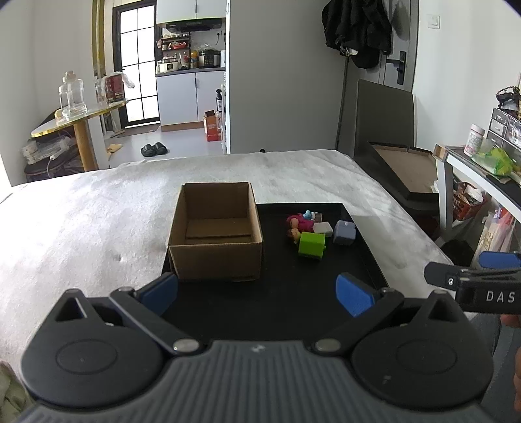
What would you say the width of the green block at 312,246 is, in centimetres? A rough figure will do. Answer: ~5 cm
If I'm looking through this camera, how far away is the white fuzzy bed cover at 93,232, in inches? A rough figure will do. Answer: ~21 in
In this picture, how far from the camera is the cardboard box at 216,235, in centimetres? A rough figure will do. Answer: ~52 cm
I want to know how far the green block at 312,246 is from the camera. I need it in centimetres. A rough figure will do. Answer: ~46 cm
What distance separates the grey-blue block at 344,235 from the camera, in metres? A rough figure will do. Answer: ~0.50 m
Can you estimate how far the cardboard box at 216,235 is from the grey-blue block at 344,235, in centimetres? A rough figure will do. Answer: ~28 cm
